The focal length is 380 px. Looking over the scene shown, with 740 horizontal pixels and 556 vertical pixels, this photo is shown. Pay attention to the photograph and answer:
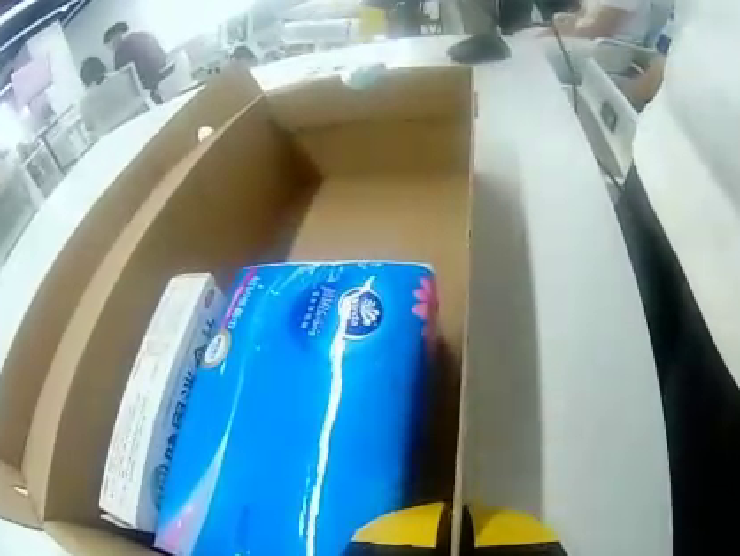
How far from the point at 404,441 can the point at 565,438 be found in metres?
0.088

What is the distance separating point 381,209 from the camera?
0.260m

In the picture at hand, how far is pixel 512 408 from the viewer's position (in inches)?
6.25

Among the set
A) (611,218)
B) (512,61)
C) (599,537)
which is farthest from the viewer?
(512,61)

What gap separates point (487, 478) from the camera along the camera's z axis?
14.1 cm

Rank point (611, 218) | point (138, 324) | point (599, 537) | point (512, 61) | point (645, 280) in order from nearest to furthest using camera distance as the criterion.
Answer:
1. point (599, 537)
2. point (138, 324)
3. point (645, 280)
4. point (611, 218)
5. point (512, 61)

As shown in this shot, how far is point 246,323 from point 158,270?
0.065 meters

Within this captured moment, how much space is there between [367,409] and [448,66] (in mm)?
209

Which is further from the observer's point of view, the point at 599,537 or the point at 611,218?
the point at 611,218

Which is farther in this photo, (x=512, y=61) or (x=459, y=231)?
(x=512, y=61)

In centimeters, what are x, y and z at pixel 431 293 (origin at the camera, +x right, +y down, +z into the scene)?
(2.4, 0.6, 14.4)

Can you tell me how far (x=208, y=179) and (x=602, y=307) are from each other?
0.780ft

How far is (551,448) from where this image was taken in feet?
0.464

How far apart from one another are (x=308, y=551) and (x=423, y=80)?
0.826 ft

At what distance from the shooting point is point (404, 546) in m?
0.069

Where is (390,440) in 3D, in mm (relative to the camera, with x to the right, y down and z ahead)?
(5, 50, 108)

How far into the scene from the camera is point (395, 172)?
0.916 feet

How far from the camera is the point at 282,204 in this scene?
0.275m

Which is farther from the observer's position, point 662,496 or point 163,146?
point 163,146

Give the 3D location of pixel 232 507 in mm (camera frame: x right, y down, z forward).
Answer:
(-49, 71, 100)

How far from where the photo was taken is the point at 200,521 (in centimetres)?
9.9

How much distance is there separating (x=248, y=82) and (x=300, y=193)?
0.103m

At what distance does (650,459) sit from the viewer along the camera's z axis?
123 mm
